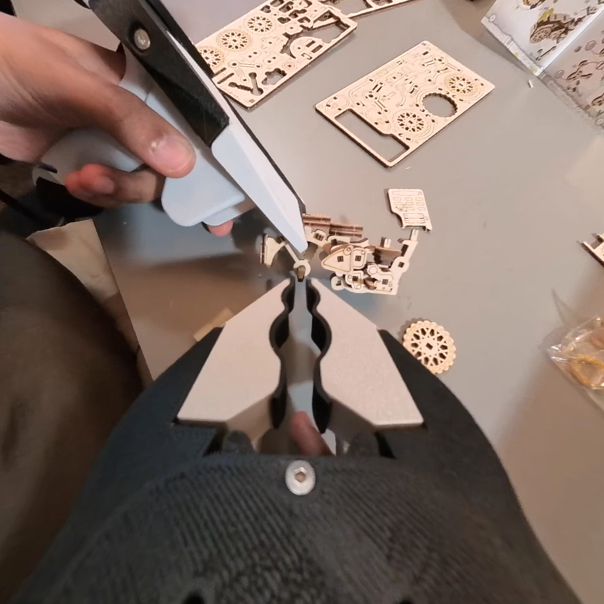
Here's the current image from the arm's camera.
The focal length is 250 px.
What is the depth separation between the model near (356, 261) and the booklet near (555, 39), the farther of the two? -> 10.3 cm
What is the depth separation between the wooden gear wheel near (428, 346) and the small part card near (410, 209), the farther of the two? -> 3.2 cm
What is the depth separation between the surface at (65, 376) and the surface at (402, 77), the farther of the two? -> 10.8 cm
